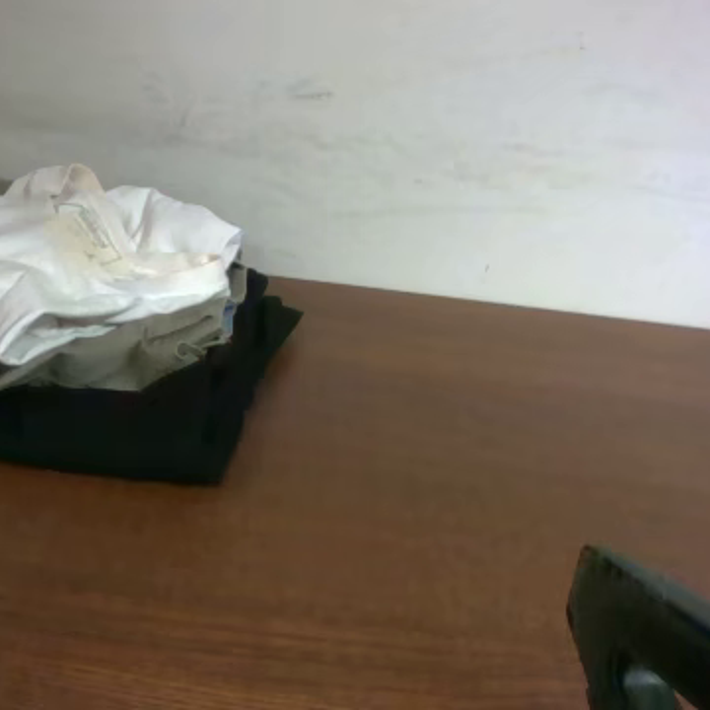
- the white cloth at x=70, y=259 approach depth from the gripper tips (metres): 0.35
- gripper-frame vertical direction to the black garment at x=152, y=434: down
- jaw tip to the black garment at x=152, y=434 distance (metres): 0.27
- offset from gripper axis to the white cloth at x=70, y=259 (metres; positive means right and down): -0.13, 0.06
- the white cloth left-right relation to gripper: left
